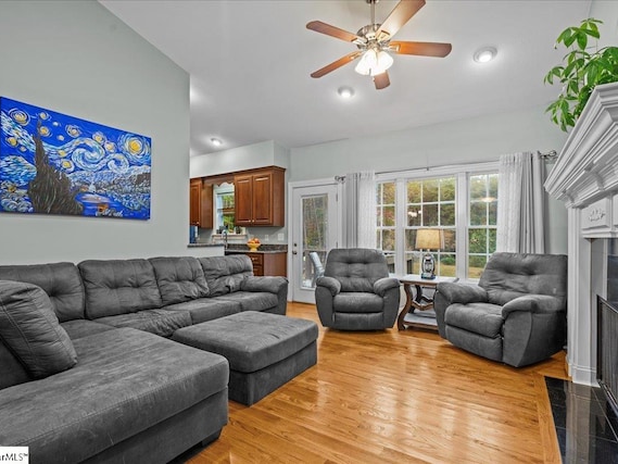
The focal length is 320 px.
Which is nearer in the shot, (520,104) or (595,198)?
(595,198)

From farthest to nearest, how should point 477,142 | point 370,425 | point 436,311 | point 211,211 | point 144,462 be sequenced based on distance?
point 211,211, point 477,142, point 436,311, point 370,425, point 144,462

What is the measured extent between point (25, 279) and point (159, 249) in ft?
4.70

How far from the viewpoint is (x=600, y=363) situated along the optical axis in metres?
2.25

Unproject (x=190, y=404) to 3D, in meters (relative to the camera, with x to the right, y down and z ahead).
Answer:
(-0.58, 0.85, 1.60)

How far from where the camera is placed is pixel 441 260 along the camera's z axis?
429 cm

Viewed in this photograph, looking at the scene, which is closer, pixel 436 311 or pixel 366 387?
pixel 366 387

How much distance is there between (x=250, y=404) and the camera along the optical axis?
214cm

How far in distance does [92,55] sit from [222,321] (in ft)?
9.35

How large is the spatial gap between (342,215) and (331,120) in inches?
56.3

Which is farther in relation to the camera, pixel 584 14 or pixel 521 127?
pixel 521 127

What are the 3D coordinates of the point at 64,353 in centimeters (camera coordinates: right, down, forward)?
(-117, 59, 159)

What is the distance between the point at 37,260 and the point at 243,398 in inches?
85.8

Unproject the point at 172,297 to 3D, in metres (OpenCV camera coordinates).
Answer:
(-1.37, 0.66, 3.28)

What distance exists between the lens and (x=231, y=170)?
236 inches

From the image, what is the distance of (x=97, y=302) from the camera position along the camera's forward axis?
110 inches

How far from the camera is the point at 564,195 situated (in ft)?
8.22

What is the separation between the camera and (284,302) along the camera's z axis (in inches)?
154

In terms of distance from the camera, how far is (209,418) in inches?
67.5

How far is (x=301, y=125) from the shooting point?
16.0 ft

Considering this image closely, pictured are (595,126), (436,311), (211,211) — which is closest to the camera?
(595,126)

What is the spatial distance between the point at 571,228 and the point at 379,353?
2.00m

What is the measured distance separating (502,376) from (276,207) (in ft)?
13.2
